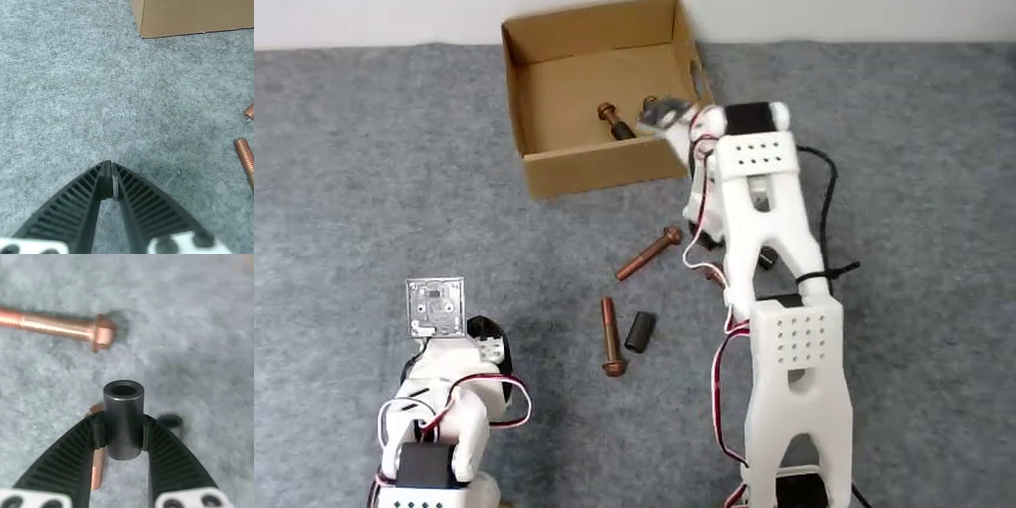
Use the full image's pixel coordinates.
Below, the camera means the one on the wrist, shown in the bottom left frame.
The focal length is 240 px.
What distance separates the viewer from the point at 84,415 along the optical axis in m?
0.16

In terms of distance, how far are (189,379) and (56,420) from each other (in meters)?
0.09

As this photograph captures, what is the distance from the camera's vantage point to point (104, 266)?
0.12 m

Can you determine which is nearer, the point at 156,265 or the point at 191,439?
the point at 156,265

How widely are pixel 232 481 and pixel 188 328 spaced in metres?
0.13

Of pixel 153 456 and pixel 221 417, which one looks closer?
pixel 153 456

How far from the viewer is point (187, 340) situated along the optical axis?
0.14m

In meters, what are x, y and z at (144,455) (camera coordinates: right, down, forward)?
(0.013, 0.055, 0.176)

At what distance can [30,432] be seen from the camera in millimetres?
170

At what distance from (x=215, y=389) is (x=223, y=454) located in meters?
0.06

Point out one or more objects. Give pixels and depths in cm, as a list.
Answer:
- copper bolt (41, 324): 12.6 cm
- upright black sleeve (124, 412): 11.1 cm

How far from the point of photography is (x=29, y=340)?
0.460ft

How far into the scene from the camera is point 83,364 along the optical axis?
5.74 inches

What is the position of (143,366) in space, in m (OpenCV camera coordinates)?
(0.010, -0.009, 0.145)

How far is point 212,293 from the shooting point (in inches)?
4.93

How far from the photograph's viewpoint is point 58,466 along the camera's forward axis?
0.09 metres

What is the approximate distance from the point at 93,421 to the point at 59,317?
6.1 cm

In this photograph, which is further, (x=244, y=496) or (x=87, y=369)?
(x=244, y=496)
